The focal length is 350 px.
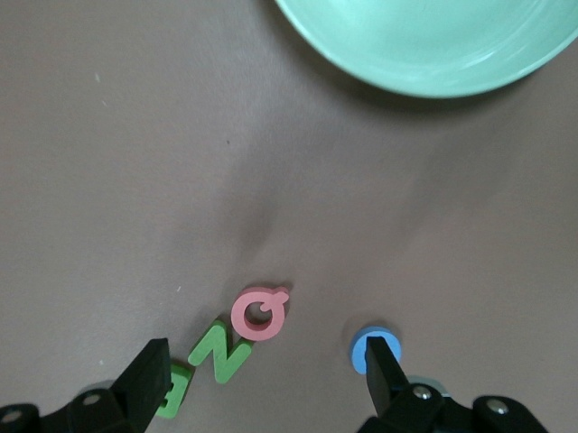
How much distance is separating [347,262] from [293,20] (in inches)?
5.40

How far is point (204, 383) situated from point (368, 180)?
167mm

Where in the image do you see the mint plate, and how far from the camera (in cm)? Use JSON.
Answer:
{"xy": [424, 45], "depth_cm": 19.5}

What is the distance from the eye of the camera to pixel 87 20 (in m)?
0.190

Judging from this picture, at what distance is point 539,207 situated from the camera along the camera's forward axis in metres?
0.218

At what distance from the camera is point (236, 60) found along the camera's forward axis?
196 millimetres

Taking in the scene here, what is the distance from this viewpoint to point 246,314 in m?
0.220

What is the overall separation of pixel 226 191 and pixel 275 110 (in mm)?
55

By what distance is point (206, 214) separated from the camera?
0.209 metres

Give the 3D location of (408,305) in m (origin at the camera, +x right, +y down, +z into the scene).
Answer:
(0.076, 0.056, 0.224)

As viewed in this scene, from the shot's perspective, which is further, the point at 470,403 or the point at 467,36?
the point at 470,403

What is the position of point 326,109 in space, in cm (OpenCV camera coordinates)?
(2.1, -6.3, 20.2)

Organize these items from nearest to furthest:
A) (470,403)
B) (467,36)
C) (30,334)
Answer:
(467,36), (30,334), (470,403)

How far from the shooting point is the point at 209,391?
22.8 cm

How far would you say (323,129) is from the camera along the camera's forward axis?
8.04 inches

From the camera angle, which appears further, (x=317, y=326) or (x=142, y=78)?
(x=317, y=326)

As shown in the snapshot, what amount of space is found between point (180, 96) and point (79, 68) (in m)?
0.058

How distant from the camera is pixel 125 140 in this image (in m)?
0.201
